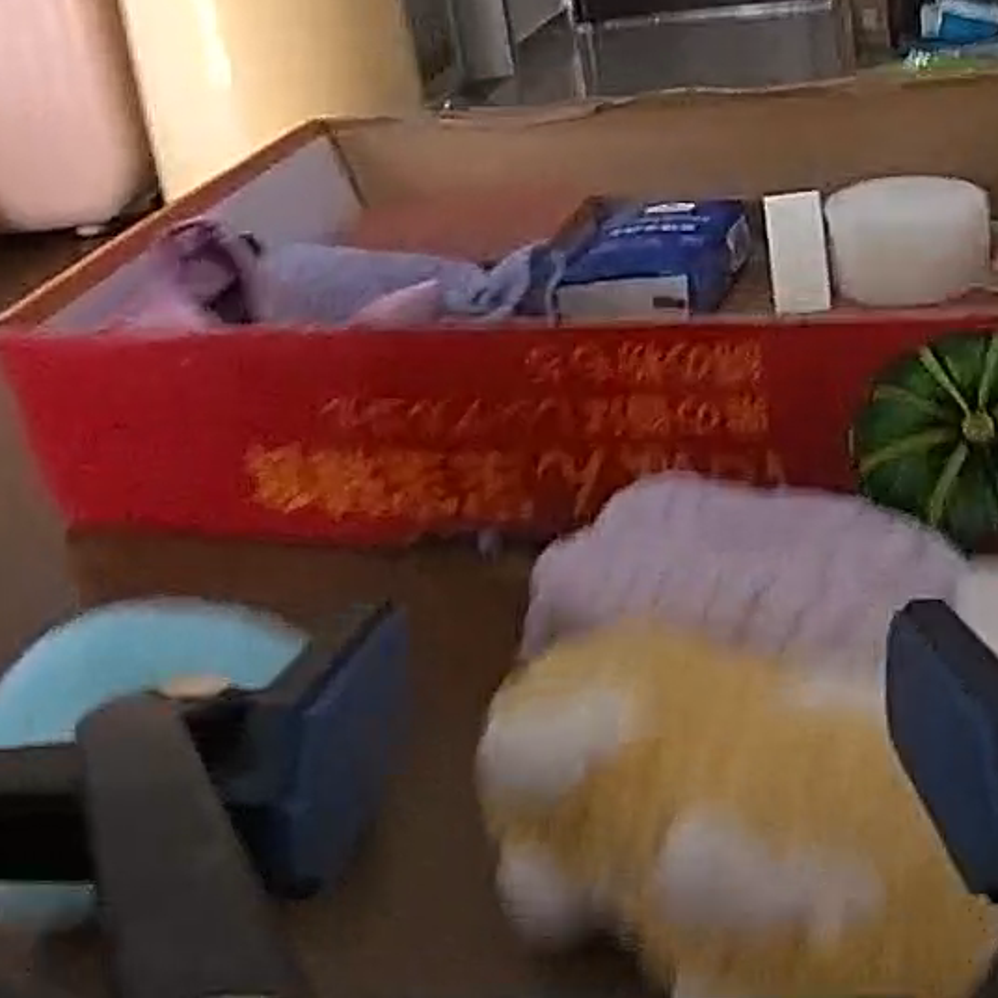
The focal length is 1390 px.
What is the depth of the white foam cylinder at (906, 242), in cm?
49.9
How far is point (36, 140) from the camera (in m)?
0.698
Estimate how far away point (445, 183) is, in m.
0.575
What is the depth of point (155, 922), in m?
0.065
